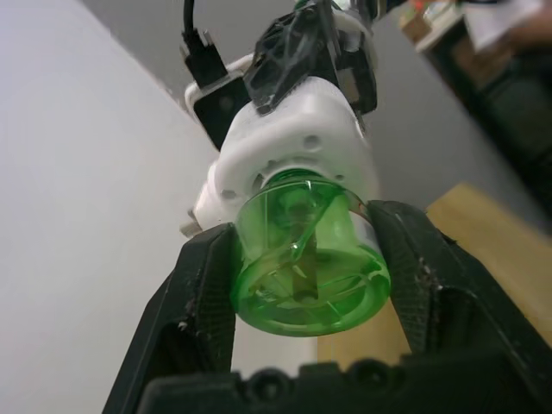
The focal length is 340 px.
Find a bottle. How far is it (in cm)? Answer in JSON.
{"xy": [313, 275], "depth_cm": 8.5}
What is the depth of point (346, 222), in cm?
8.8
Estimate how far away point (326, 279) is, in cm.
8.7
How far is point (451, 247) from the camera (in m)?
0.071
